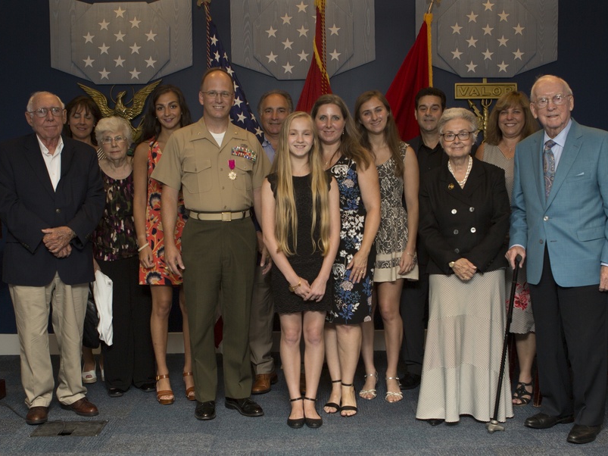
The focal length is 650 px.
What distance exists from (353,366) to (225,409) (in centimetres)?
81

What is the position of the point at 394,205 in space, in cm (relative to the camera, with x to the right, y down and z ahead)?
(53, -13, 381)

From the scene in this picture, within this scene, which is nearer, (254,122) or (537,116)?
(537,116)

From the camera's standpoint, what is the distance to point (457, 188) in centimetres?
346

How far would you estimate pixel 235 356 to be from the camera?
3.73 meters

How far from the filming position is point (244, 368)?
149 inches

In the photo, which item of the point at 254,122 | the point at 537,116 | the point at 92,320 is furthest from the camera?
the point at 254,122

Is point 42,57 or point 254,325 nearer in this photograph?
point 254,325

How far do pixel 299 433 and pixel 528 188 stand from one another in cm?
177

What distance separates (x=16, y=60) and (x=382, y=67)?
289cm

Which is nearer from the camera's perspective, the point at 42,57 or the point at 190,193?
the point at 190,193

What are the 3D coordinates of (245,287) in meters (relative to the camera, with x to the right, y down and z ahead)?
(-0.33, 0.34, 3.68)

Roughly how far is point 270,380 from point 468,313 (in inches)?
59.5

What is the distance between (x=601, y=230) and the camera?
3.19 metres

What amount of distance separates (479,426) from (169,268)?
75.3 inches

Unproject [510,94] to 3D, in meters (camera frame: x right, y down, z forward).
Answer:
(1.27, -0.82, 3.97)

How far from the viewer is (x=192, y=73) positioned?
5154mm

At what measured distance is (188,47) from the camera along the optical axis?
511cm

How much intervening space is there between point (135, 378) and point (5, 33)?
294 cm

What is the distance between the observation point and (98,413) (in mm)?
3784

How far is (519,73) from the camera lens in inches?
202

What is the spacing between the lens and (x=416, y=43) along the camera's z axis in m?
4.85

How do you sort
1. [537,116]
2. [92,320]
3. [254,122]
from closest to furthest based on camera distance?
[537,116]
[92,320]
[254,122]
